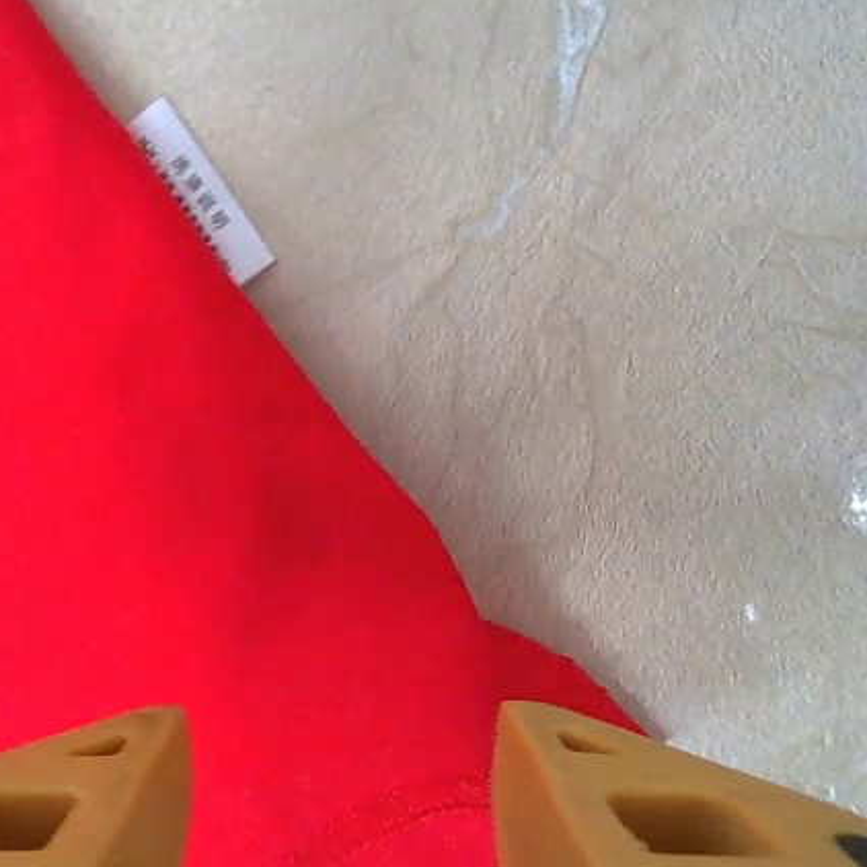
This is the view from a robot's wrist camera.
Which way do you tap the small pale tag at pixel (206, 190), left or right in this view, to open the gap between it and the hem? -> left
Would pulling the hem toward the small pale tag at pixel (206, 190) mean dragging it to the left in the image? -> yes
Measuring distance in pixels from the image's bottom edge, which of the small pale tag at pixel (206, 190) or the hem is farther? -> the small pale tag
